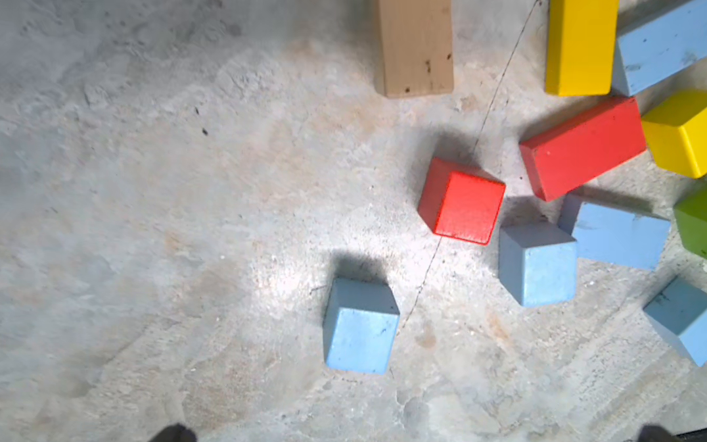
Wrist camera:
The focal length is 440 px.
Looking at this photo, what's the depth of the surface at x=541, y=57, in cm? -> 20.8 centimetres
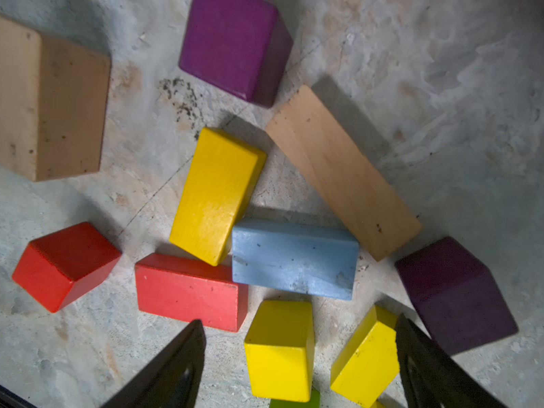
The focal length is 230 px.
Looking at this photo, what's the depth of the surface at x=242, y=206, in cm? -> 11.6 centimetres
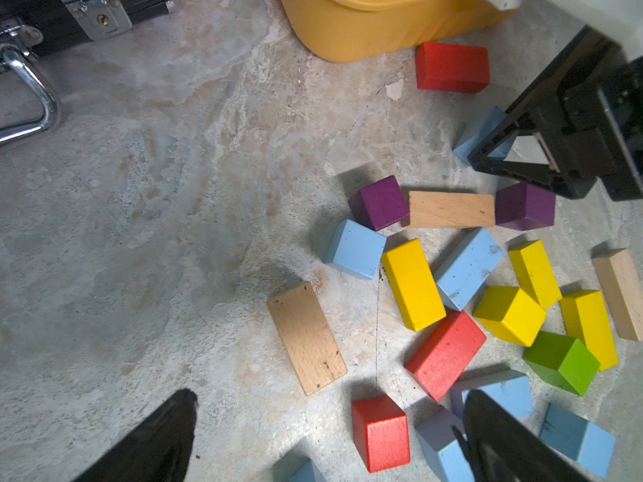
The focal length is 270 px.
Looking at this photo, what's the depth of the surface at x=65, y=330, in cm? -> 17.0 centimetres
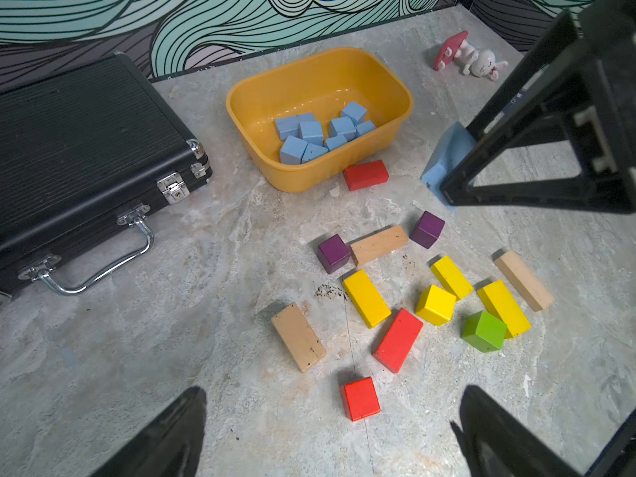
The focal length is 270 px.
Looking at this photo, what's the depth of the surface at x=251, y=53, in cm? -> 53.8 centimetres
